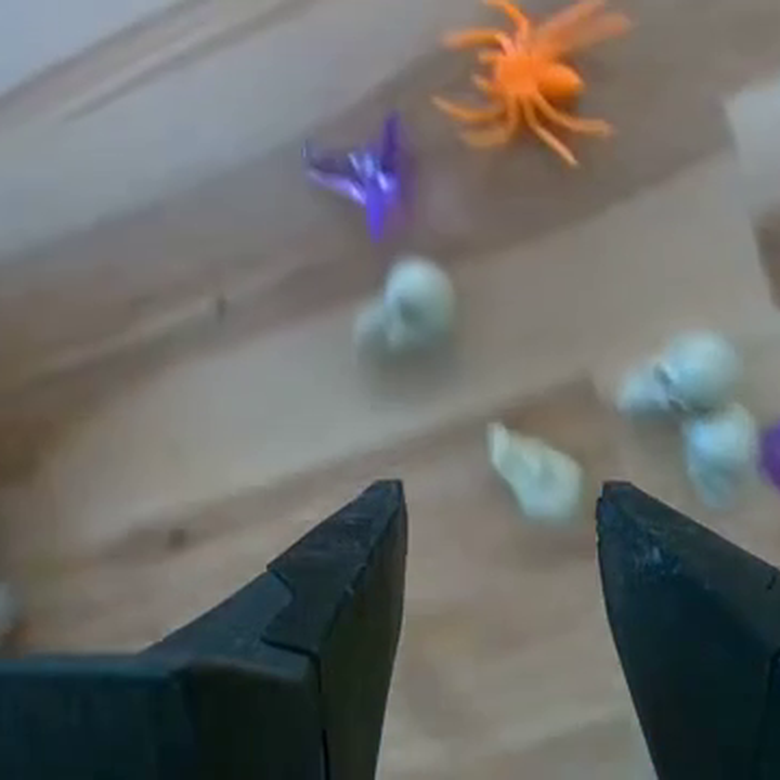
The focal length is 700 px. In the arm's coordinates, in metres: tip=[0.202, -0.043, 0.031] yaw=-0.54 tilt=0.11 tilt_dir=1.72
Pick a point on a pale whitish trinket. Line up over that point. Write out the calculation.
Pale whitish trinket: at (542, 475)
Spot straight below the gripper: (506, 427)
Error right in the image ≈ 0.009 m
Error up in the image ≈ -0.011 m
Image right, in the arm's axes = (cos(yaw), sin(yaw)) = (cos(-0.54), sin(-0.54)) = (0.858, -0.514)
Image up, in the arm's axes = (-sin(yaw), cos(yaw)) = (0.514, 0.858)
Move = error right × image right + error up × image up = 0.009 × (0.858, -0.514) + (-0.011) × (0.514, 0.858) = (0.002, -0.014) m
Target = tip + move = (0.202, -0.043) + (0.002, -0.014) = (0.204, -0.057) m
Distance to move = √(0.002² + (-0.014)²) = 0.014 m
Already lined up (within 0.02 m)? 0.014 < 0.02, so yes
